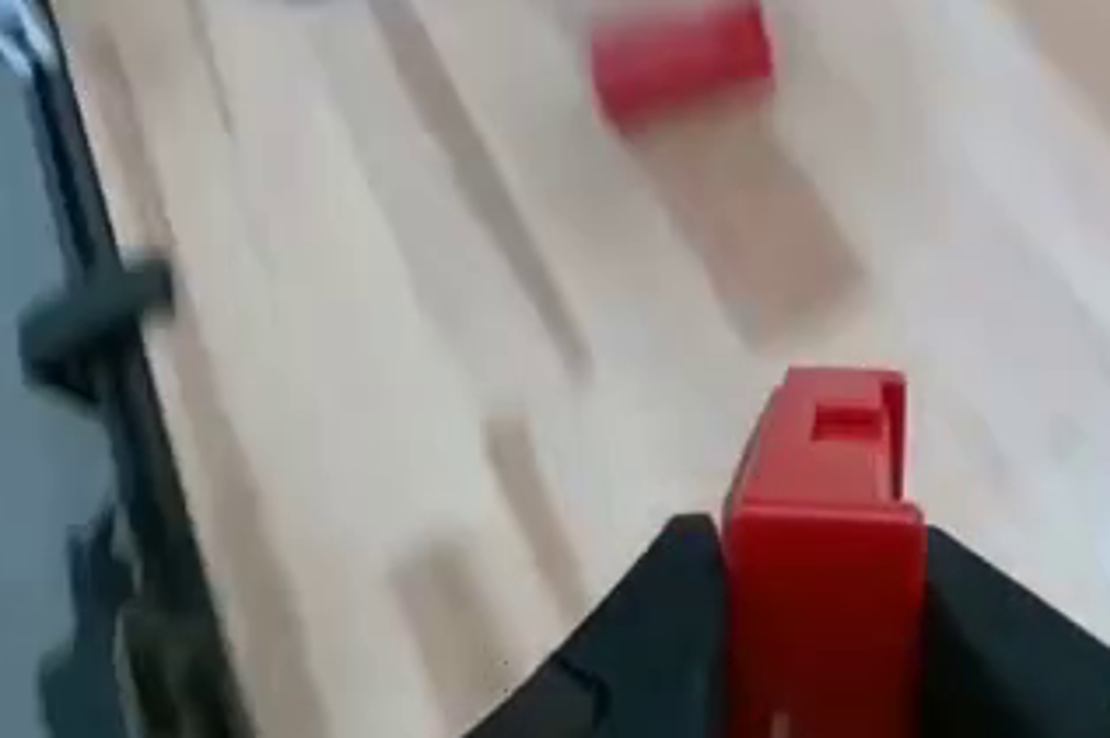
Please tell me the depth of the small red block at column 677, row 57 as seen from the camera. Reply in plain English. From the viewpoint of this photo, the small red block at column 677, row 57 is 0.390 metres away.
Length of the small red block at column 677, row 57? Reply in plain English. The maximum extent of the small red block at column 677, row 57 is roughly 0.060 metres.
